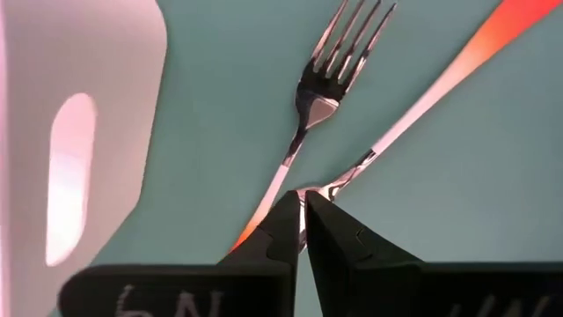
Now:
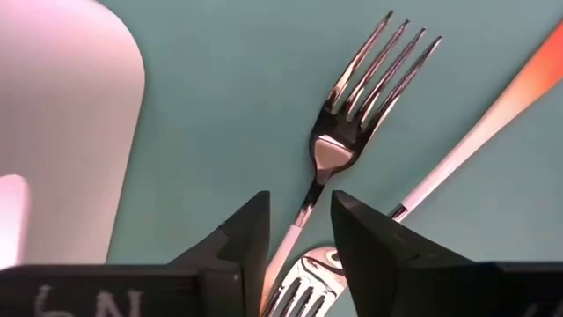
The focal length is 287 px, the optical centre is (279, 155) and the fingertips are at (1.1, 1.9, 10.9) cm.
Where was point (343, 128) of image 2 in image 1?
[323, 83]
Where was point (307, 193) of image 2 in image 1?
[294, 138]
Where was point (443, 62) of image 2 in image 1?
[406, 22]
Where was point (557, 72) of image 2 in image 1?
[504, 37]
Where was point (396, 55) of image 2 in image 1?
[364, 21]
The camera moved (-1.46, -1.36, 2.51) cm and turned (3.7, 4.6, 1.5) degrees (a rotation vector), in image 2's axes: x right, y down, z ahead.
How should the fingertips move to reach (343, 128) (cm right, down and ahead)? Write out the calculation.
Match in image 1: (323, 83)
Lens distortion: small
With the camera's turn undone = (323, 83) rotated by (-3.7, -4.6, -1.5) degrees = (298, 102)
Shift in x = 298 - 343 = -45 px
Pixels from centre = 298 - 279 = 19 px
Depth = (focal length * move right - pixels from centre * move ahead) / shift = (287 * (-1.46) - 19 * 2.51) / (-45) = (-419.02 - 47.69) / (-45) = -466.71 / (-45) = 10.4 cm
Right of the camera = (x - centre x) * depth / focal length = (343 - 279) * 10.4 / 287 = 2.3 cm
Down from the camera = (y - centre y) * depth / focal length = (128 - 155) * 10.4 / 287 = -1.0 cm
Offset = (right, down, depth) - fingertips = (2.3, -1.0, 10.4) - (1.1, 1.9, 10.9) = (1.2, -2.9, -0.5) cm
Between the fingers? no
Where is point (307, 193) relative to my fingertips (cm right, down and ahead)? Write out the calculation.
Match in image 1: (294, 138)
Lens distortion: small
With the camera's turn undone = (294, 138) rotated by (-3.7, -4.6, -1.5) degrees = (271, 156)
Shift in y = 156 - 193 = -37 px
Pixels from centre = 156 - 155 = 1 px
Depth = (focal length * move down - pixels from centre * move ahead) / shift = (287 * (-1.36) - 1 * 2.51) / (-37) = (-390.32 - 2.51) / (-37) = -392.83 / (-37) = 10.6 cm
Right of the camera = (x - centre x) * depth / focal length = (307 - 279) * 10.6 / 287 = 1.0 cm
Down from the camera = (y - centre y) * depth / focal length = (193 - 155) * 10.6 / 287 = 1.4 cm
Offset = (right, down, depth) - fingertips = (1.0, 1.4, 10.6) - (1.1, 1.9, 10.9) = (-0.1, -0.5, -0.3) cm
Between the fingers? yes
